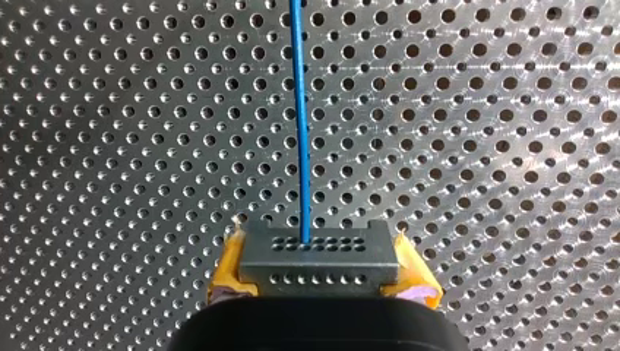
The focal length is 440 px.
What's the z-distance of the perforated table at (474, 146) from the camera, in centimetres? Just the number.
29.3
Taking depth into account, what's the distance between point (513, 104) and the perforated table at (474, 146), in centimetres? Just the number.
3.5
Say the depth of point (571, 211). I need it in centimetres. Just the number.
29.3
the depth at point (493, 224), in centimetres? Just the number.
30.4
camera distance: point (513, 104) less than point (130, 332)?
yes
How much distance separates the camera from point (141, 76), in centimetres? Just the number.
31.3
20 cm — is point (233, 182) closer than that to the camera?
no
I want to know how far point (259, 129) is from the camera. I need it in centimetres. Just the number.
31.1
